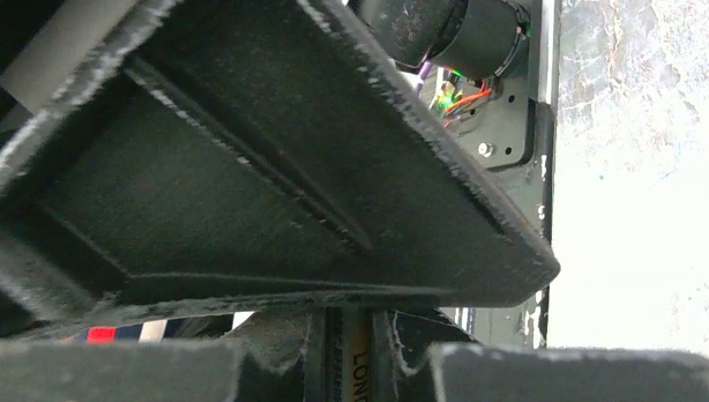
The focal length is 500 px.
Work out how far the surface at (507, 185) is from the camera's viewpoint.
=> Roughly 14.3 in.
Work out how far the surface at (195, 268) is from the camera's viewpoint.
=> Roughly 3.3 in.
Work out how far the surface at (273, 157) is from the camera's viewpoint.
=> Roughly 2.9 in.
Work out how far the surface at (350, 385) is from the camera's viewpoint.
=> Roughly 3.8 in.
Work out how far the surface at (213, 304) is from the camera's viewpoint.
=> Roughly 3.2 in.
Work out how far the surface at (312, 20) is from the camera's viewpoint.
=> Roughly 2.5 in.
